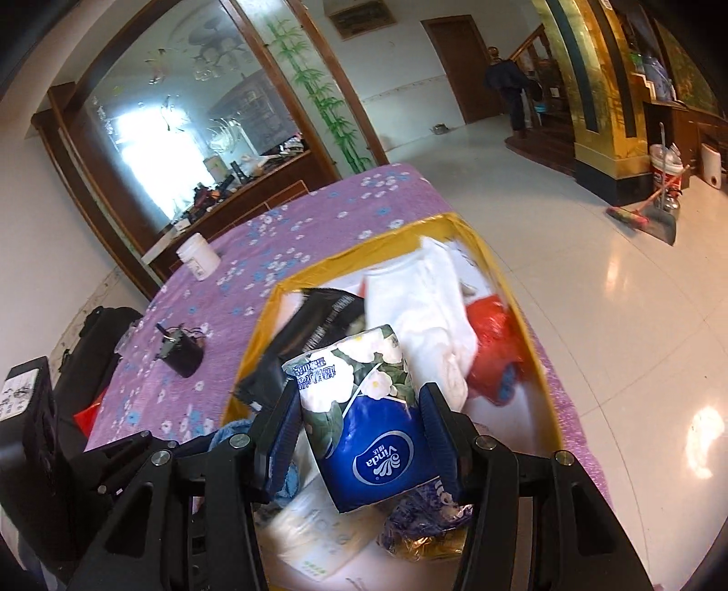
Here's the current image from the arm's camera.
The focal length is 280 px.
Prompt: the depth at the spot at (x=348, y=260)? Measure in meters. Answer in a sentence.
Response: The spot at (x=348, y=260) is at a depth of 0.309 m.

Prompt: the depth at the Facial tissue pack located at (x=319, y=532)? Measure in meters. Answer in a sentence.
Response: Relative to the camera, the Facial tissue pack located at (x=319, y=532) sits at a depth of 0.119 m.

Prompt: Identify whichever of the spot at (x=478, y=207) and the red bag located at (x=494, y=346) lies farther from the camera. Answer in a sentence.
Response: Looking at the spot at (x=478, y=207) and the red bag located at (x=494, y=346), the one further back is the spot at (x=478, y=207).

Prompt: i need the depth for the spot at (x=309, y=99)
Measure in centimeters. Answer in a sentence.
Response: The camera sees the spot at (x=309, y=99) at a depth of 103.6 cm.

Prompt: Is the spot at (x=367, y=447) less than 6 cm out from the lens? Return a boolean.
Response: false

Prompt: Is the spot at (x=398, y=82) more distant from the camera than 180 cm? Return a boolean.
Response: true

